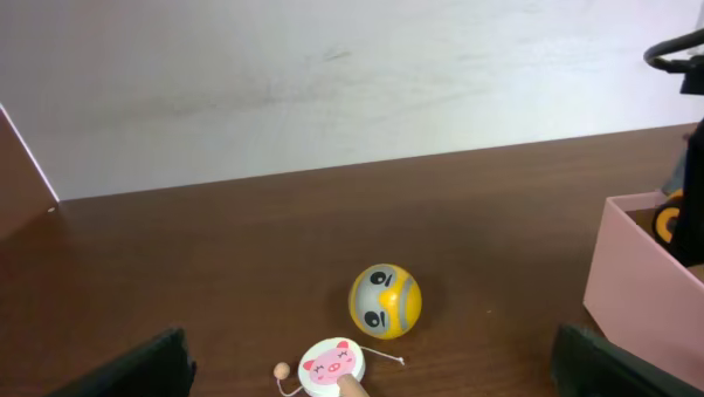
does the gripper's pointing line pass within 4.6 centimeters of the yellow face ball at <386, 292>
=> no
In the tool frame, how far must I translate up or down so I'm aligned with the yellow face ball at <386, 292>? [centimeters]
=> down 10.5 centimeters
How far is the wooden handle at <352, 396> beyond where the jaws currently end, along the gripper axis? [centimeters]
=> 10.5 centimeters
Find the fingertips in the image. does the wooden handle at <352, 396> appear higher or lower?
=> lower
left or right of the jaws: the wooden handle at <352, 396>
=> left
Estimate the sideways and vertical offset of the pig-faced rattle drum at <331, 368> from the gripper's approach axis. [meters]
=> left 0.032 meters, down 0.155 meters
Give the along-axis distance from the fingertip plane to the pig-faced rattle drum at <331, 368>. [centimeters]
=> 13.0 centimeters
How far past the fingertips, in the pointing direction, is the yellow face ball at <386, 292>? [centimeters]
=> 15.6 centimeters
